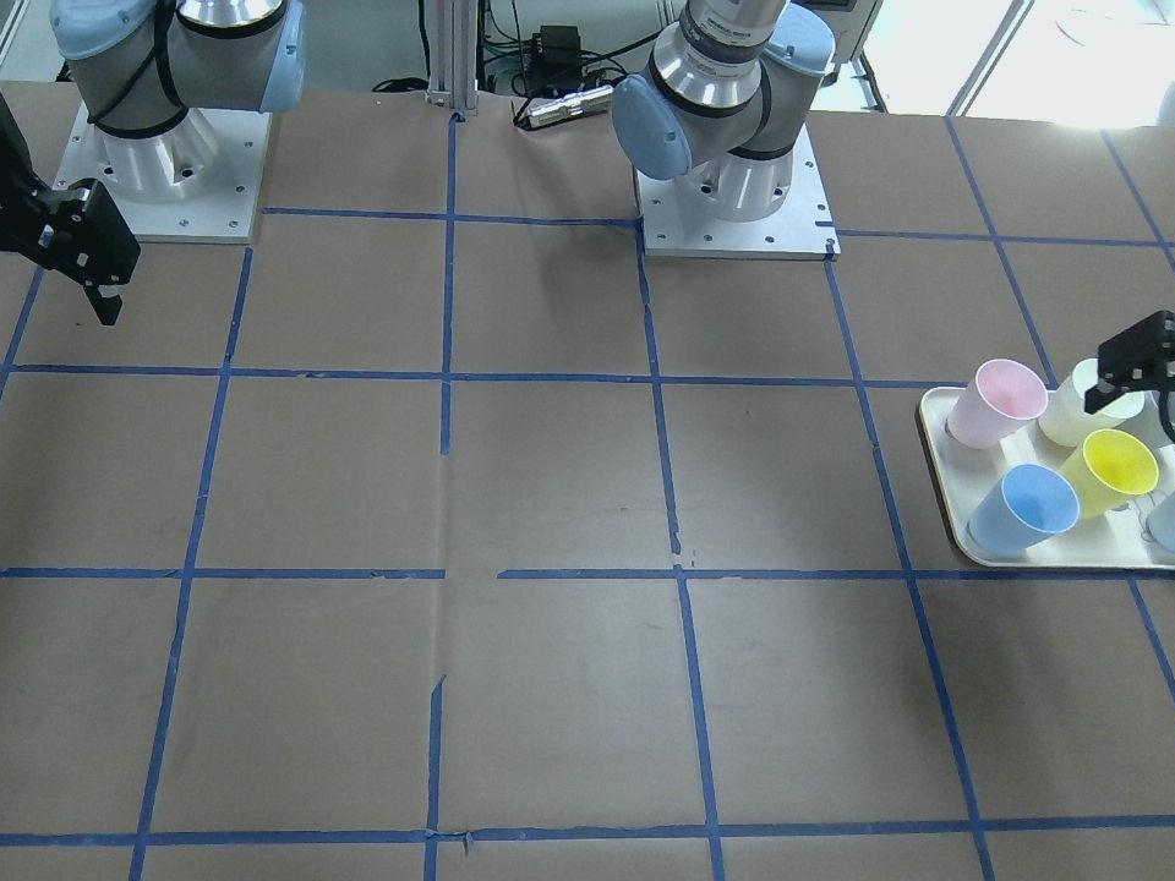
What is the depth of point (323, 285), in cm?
103.2
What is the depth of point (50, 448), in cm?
90.1
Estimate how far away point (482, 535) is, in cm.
87.2
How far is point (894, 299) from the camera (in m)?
1.053
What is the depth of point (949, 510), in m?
0.909
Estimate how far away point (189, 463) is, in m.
0.902
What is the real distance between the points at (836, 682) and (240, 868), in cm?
56.4
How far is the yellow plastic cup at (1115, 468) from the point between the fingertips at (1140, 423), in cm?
26.0
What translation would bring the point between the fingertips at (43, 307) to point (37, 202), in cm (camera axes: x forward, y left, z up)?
-8.5, -4.3, 4.5
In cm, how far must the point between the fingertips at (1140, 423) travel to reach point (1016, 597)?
25.8
